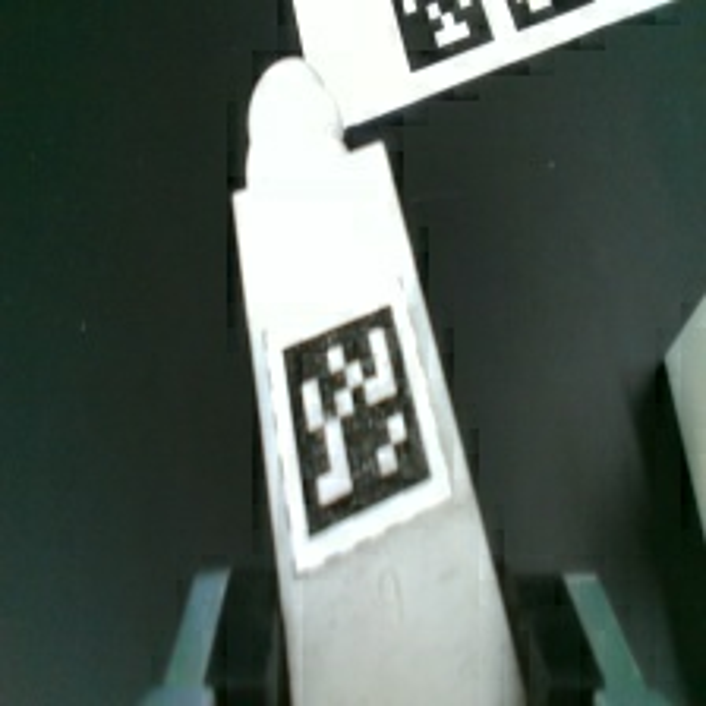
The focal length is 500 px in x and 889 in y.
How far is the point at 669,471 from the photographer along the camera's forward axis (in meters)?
0.202

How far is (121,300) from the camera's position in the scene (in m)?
0.220

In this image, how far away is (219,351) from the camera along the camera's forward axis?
0.214 meters

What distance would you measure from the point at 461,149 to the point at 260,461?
5.11 inches

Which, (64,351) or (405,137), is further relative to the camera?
(405,137)

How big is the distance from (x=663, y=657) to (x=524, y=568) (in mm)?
52

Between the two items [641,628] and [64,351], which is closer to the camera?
[641,628]

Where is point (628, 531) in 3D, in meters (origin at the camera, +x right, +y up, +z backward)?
(0.106, -0.041, -0.196)

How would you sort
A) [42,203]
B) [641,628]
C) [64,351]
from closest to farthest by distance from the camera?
[641,628]
[64,351]
[42,203]

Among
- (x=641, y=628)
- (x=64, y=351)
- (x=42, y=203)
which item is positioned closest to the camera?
(x=641, y=628)

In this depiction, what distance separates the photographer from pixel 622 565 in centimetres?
19.2

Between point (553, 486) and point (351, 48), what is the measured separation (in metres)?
0.158

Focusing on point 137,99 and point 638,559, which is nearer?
point 638,559

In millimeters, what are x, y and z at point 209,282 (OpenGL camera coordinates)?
(-67, 16, -223)

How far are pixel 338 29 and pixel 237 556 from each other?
0.164 metres

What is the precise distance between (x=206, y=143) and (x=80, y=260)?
64 mm

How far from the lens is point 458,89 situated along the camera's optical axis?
256 mm

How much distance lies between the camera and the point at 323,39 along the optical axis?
0.265m

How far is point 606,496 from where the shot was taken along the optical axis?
0.199 meters

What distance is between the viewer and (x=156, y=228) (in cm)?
23.1

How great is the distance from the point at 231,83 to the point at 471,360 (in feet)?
0.474

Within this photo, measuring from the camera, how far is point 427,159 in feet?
0.801

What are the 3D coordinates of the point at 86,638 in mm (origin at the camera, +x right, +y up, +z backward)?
(-99, -60, -183)
